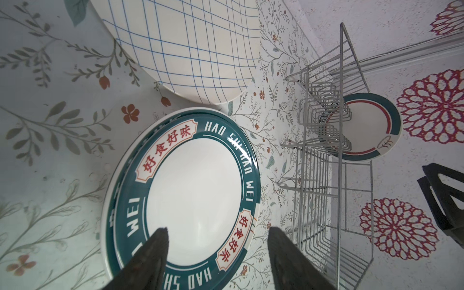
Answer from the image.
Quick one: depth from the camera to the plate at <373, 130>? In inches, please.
About 16.3 inches from the camera.
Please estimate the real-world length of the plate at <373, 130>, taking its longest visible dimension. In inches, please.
around 6.2 inches
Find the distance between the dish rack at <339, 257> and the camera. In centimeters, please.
The depth is 23.6 centimeters.
